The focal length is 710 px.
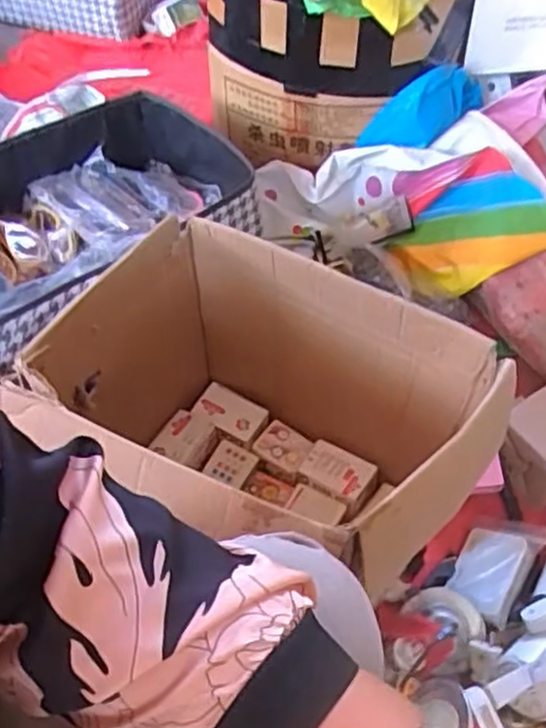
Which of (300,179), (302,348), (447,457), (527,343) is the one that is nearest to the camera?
(447,457)

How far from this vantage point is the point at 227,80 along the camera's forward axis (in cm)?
103.9

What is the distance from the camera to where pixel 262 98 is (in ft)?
3.329

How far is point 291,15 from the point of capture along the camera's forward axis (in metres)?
0.875

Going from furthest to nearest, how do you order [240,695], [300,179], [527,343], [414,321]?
[300,179], [527,343], [414,321], [240,695]

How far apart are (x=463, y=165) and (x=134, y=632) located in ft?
2.720

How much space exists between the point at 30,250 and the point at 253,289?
0.379m

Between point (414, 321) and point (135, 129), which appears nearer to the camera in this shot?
point (414, 321)

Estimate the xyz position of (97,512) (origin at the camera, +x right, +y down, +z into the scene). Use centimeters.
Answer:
(-7.7, 6.5, 30.8)

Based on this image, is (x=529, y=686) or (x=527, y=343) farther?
(x=527, y=343)

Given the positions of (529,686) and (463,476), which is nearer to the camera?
(463,476)

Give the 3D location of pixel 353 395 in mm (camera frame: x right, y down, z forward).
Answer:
(88, 35, 782)

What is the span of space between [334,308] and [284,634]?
415mm

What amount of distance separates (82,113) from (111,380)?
490 mm

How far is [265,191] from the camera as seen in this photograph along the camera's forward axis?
1062mm

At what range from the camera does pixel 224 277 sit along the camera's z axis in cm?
73.2

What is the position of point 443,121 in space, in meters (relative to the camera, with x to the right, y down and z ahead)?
(0.234, -0.331, 1.000)

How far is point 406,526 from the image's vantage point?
1.735 ft

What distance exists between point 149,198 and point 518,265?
511 mm

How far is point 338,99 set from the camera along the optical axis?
97.9 cm

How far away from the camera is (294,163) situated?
1.071 m

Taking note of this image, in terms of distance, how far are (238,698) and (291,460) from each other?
563 mm

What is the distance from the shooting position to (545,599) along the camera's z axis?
2.519 feet
